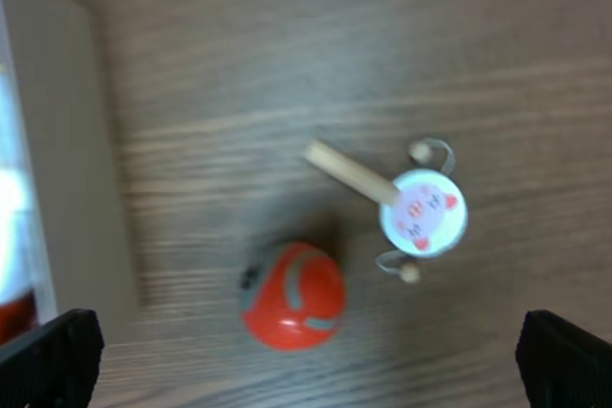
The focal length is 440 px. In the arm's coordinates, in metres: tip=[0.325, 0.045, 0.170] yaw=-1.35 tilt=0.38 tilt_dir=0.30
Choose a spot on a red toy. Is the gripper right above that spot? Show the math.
Red toy: pixel (295, 289)
Going straight down, the gripper lands at: (312, 215)
Error right in the picture ≈ -0.007 m
Error up in the picture ≈ -0.027 m
Picture right, in the arm's axes = (cos(yaw), sin(yaw)) = (cos(-1.35), sin(-1.35)) = (0.219, -0.976)
Picture up, in the arm's axes = (-sin(yaw), cos(yaw)) = (0.976, 0.219)
Move = error right × picture right + error up × picture up = -0.007 × (0.219, -0.976) + (-0.027) × (0.976, 0.219) = (-0.028, 0.001) m
Goal = tip + move = (0.325, 0.045) + (-0.028, 0.001) = (0.297, 0.046) m
Length of the move = √((-0.028)² + 0.001²) = 0.028 m
Lined up (within 0.02 m)? 0.028 ≥ 0.02, so no
